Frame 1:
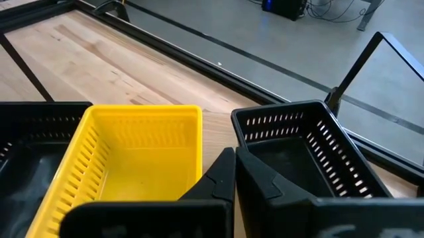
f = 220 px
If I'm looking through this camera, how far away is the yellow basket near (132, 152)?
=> 24.6cm
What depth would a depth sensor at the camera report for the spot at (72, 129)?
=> 24.5cm
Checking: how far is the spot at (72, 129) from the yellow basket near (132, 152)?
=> 7.5cm
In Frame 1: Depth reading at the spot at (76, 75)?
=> 42.9cm
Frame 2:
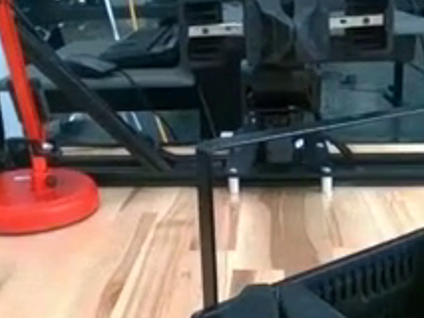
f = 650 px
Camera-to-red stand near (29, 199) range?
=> 68.0cm
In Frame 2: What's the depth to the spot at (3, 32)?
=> 55.4cm
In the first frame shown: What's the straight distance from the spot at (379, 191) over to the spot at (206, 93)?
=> 30.0cm
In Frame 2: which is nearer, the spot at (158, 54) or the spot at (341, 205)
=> The spot at (341, 205)
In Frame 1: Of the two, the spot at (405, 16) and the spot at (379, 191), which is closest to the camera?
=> The spot at (379, 191)
